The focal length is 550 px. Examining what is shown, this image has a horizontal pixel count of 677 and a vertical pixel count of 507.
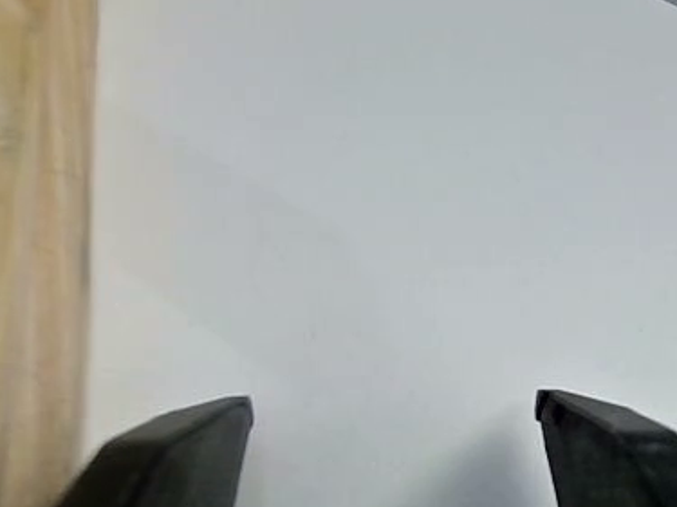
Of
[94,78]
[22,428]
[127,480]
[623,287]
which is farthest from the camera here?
[94,78]

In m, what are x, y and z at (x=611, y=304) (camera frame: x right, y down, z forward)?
(0.071, 0.013, 0.136)

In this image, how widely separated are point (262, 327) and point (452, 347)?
0.147 feet

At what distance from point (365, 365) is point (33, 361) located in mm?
64

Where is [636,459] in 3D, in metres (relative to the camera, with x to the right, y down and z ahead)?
(0.037, 0.025, 0.061)

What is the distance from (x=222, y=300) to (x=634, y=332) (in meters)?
0.103

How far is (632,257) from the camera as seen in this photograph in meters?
0.147

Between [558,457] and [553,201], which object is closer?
[558,457]

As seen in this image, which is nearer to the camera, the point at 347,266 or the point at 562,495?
the point at 562,495

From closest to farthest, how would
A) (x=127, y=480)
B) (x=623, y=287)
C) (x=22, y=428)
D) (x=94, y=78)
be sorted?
1. (x=127, y=480)
2. (x=22, y=428)
3. (x=623, y=287)
4. (x=94, y=78)

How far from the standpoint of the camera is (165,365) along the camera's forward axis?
0.402ft

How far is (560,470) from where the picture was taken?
0.264 ft

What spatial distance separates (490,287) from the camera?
139 mm

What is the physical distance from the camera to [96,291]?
0.135 m

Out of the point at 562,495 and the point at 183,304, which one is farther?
the point at 183,304

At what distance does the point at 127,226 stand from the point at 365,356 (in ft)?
0.231

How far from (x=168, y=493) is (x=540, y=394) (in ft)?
0.202

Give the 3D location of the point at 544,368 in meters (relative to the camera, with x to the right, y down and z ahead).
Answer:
(0.048, 0.027, 0.122)

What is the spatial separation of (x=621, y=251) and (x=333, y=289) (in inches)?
3.26

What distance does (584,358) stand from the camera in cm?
12.4

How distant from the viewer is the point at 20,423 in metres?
0.098

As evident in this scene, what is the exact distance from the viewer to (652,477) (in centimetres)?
5.8

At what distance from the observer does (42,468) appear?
96mm
